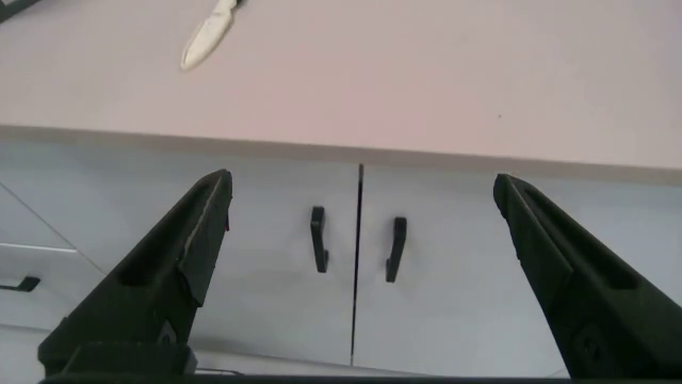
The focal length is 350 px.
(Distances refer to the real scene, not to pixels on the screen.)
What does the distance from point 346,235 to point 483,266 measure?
5.99 inches

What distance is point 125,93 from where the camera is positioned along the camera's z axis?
1.000 feet

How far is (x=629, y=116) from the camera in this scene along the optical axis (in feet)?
0.869

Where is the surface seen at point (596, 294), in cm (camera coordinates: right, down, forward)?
(5.5, 2.2, 7.4)

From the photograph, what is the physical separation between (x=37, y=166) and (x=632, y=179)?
19.59 inches

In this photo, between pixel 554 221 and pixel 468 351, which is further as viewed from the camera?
pixel 468 351

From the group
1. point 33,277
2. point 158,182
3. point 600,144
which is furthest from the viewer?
point 33,277

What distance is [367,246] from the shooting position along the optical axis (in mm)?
378

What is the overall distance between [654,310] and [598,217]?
278 millimetres

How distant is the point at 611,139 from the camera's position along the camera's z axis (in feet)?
0.829

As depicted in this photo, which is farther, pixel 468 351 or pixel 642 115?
pixel 468 351

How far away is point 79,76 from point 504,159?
37.5 cm

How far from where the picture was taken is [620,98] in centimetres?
27.6

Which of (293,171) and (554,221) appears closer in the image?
(554,221)

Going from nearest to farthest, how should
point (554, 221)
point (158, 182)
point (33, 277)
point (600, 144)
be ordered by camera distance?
point (554, 221) → point (600, 144) → point (158, 182) → point (33, 277)

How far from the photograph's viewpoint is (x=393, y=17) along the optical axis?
14.18 inches

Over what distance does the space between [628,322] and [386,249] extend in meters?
0.312

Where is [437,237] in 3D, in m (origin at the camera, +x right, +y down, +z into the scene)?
(0.099, 0.047, 0.347)

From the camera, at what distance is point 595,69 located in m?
0.300

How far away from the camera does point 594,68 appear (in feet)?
0.989

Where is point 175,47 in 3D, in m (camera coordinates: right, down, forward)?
(-0.161, -0.142, 0.346)

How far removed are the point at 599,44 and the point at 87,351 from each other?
0.426 metres

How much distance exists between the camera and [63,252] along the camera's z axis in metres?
0.476
